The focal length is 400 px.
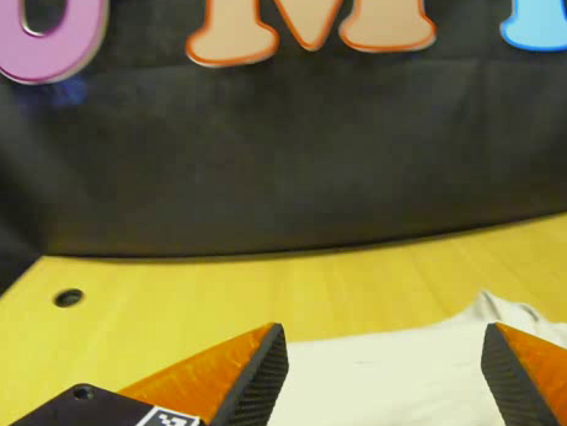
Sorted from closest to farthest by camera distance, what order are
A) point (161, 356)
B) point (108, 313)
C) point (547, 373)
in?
point (547, 373)
point (161, 356)
point (108, 313)

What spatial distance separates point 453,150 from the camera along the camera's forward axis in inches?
21.75

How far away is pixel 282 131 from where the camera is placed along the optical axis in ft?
1.733

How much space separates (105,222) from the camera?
0.576 metres

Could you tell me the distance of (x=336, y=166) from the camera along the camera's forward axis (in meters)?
0.558

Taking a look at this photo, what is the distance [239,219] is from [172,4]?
1.157 feet

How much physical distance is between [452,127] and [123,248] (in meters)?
0.558

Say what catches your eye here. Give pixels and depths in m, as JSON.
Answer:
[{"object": "yellow wood table", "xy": [368, 289], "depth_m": 0.500}]

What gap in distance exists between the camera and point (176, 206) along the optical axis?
571 millimetres

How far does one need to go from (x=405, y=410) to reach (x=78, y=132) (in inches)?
21.32

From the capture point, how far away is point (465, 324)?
0.387 meters

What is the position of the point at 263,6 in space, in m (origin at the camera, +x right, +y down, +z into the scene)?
(-0.041, -0.292, 0.442)

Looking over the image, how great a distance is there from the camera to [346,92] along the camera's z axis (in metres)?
0.508

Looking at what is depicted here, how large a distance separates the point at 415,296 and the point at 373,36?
396mm

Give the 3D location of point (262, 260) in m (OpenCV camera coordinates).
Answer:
(-0.034, 0.082, 0.603)

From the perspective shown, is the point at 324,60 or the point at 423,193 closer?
the point at 324,60

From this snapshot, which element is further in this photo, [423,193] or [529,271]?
[423,193]

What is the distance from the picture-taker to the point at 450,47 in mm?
482
